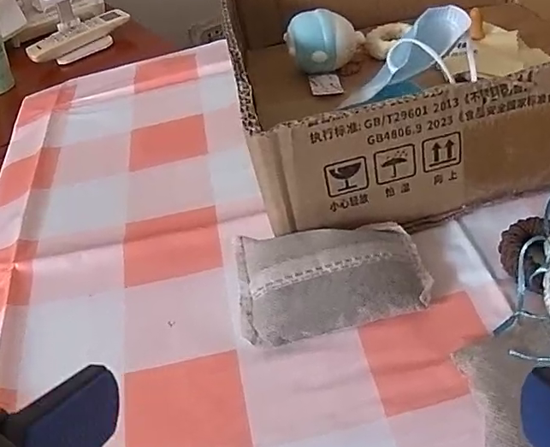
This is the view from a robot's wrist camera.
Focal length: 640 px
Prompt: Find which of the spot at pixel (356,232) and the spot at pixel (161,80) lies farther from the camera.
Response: the spot at pixel (161,80)

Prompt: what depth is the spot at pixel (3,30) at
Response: 79.2 cm

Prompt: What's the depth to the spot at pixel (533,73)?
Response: 28.0 cm

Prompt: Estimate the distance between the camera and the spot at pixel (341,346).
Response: 28.0 cm

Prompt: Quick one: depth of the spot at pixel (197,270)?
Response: 33.4 cm

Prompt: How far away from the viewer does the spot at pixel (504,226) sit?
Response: 31.8 cm

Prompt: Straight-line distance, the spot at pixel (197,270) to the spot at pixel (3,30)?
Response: 63.5 cm

